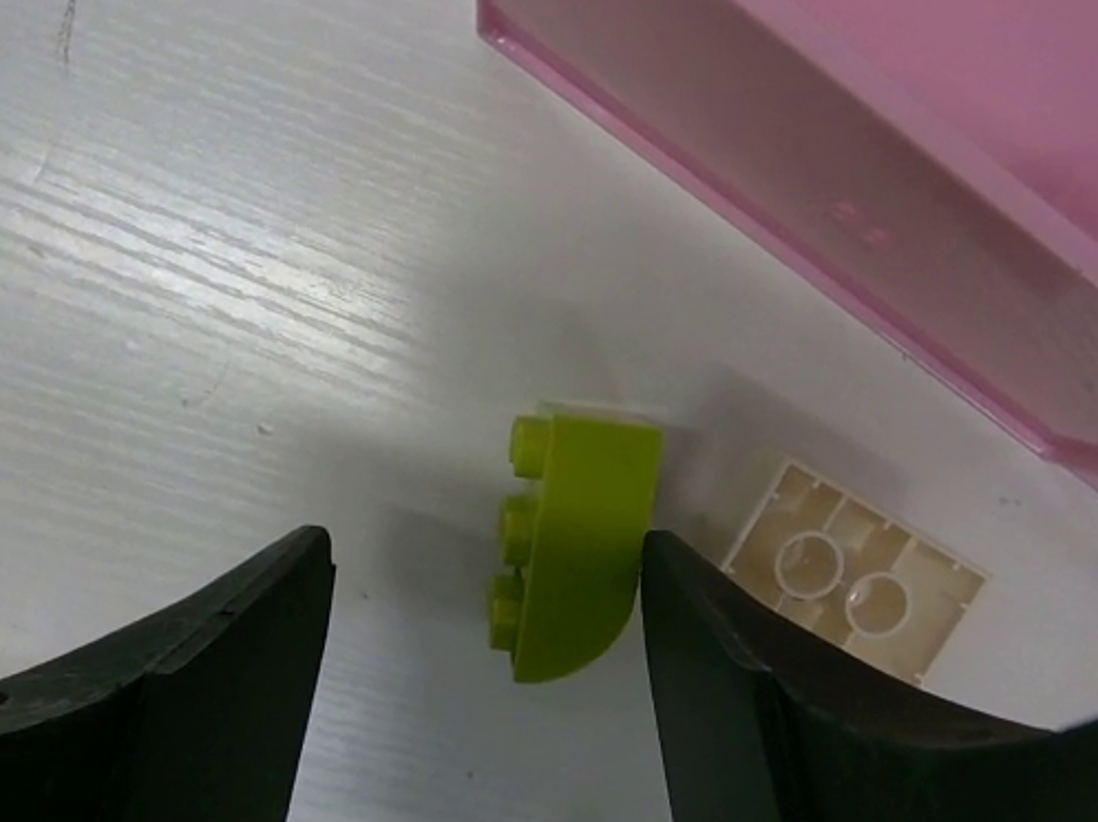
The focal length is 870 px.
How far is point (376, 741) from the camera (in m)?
0.18
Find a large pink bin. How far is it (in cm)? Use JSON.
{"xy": [1050, 102], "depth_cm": 17.2}
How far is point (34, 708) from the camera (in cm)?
7.3
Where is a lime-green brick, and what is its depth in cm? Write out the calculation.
Pixel: (573, 533)
Edges: (553, 677), (590, 416)
Span in the image = sqrt((590 - 553)^2 + (677 - 416)^2) = 264 px
True span ≈ 4.7 cm
Depth = focal length * true span / span in the image = 870 * 4.7 / 264 = 15.5 cm
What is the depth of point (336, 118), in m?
0.17
